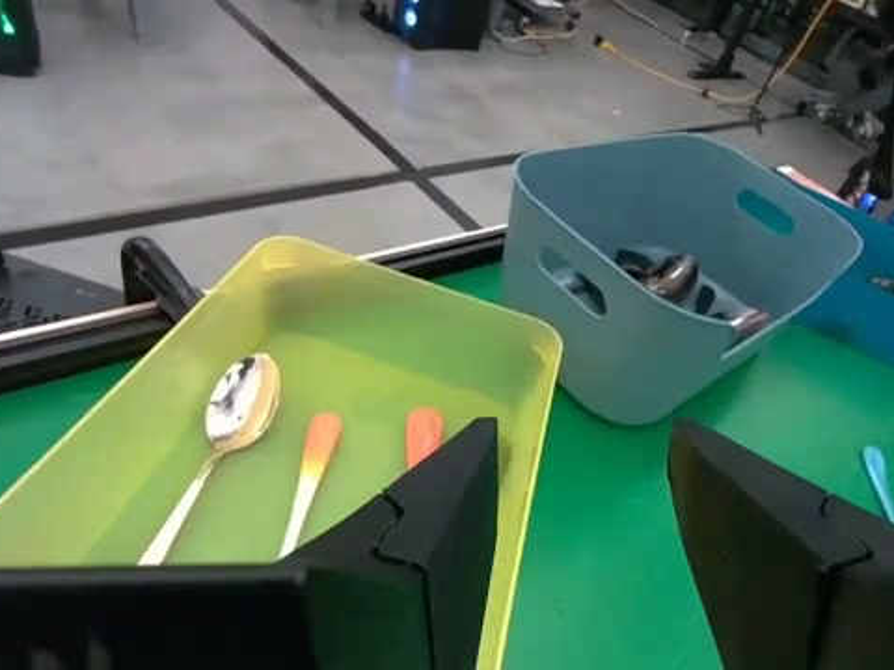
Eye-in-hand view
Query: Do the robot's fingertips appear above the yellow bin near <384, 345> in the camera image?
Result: No.
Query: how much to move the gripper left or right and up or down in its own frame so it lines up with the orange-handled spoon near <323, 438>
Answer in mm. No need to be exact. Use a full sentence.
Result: The in-plane displacement from the gripper axis to the orange-handled spoon near <323, 438> amounts to 125 millimeters left and 109 millimeters down.
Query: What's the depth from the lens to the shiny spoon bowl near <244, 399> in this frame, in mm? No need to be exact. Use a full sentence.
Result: By my estimate, the shiny spoon bowl near <244, 399> is 319 millimeters from the camera.
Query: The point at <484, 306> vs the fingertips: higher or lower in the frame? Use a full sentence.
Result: In the frame, the point at <484, 306> appears higher than the fingertips.
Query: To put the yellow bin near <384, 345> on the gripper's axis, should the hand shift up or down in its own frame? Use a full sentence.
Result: To aim directly at the yellow bin near <384, 345>, the end effector must shift, in its own frame, down.
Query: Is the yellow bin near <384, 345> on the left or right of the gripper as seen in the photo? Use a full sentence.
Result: The side of the gripper that the yellow bin is on is the left.
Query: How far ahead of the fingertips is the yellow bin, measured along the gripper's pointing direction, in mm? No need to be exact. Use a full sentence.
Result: The along-axis distance from the fingertips to the yellow bin works out to 265 millimeters.
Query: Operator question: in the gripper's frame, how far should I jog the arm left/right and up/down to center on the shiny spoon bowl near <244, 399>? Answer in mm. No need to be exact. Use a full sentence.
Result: The alignment correction needed for the shiny spoon bowl near <244, 399> in the end effector's frame is 162 millimeters left and 83 millimeters down.
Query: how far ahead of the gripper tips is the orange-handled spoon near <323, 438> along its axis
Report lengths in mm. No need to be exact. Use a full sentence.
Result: The approach-axis offset between the TCP and the orange-handled spoon near <323, 438> is 197 millimeters.
